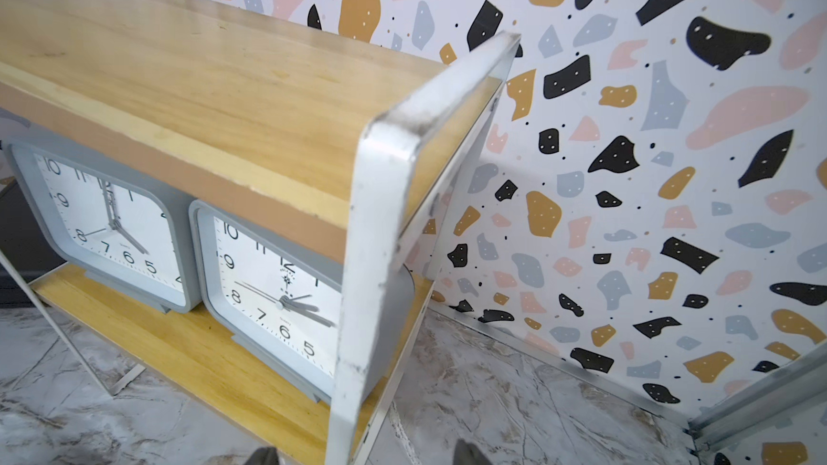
Would the jaws have to travel up or down in the wrist-cam image to be aimed directly at the grey clock at 114,217?
Answer: Move up in the image.
From the tips of the fingers, how far forward along the approach axis is the grey clock at 114,217?
Answer: Approx. 6.6 inches.
Does reaching the grey clock at 114,217 mean moving the hand left or right?
Answer: Should be left.
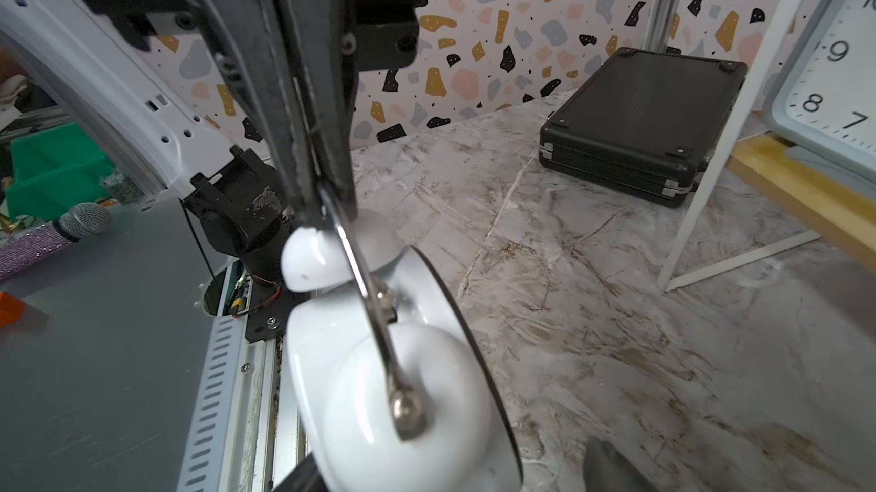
Would the jaws have to travel up or down in the wrist-cam image to be aimed directly at the grey clock?
Answer: Move up in the image.
From the tips of the fingers, how far forward along the approach axis is the grey clock?
Answer: Approx. 6.7 inches.
Does reaching the grey clock mean moving the hand left or right?
Answer: Should be right.
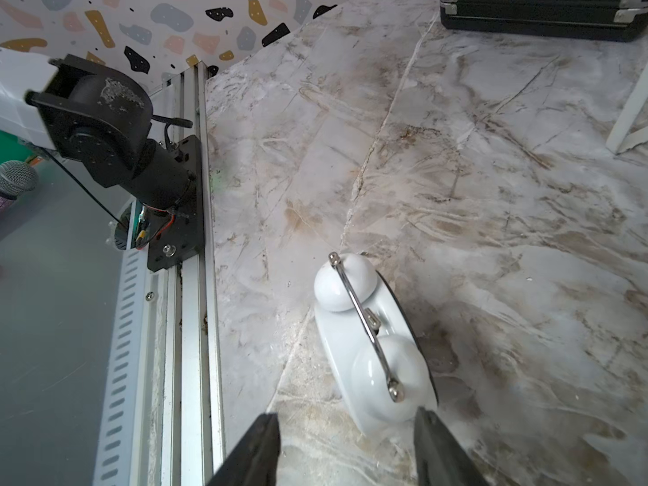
Would the jaws have to travel up or down in the wrist-cam image to be aimed directly at the black case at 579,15?
Answer: Move up in the image.
From the tips of the fingers, how far forward along the approach axis is the black case?
Answer: Approx. 11.8 inches.
Does reaching the black case mean moving the hand left or right?
Answer: Should be right.
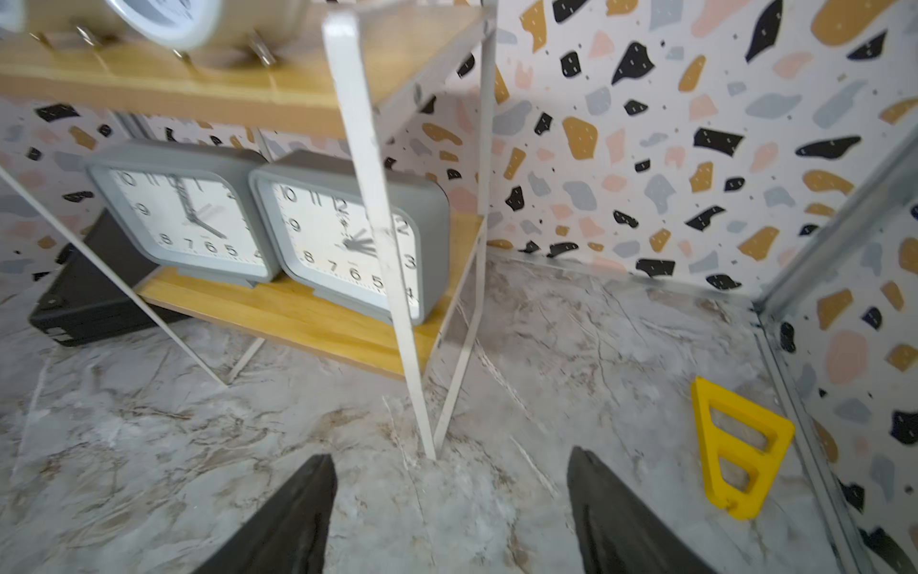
Would the jaws have to travel up or down in the wrist-cam image to be aimed directly at the grey clock at 177,194?
Answer: Move up in the image.
From the tips of the fingers, how far forward along the approach axis is the grey clock at 177,194?
Answer: Approx. 8.0 inches.
Does reaching the grey clock at 177,194 mean moving the hand left or right?
Answer: Should be left.
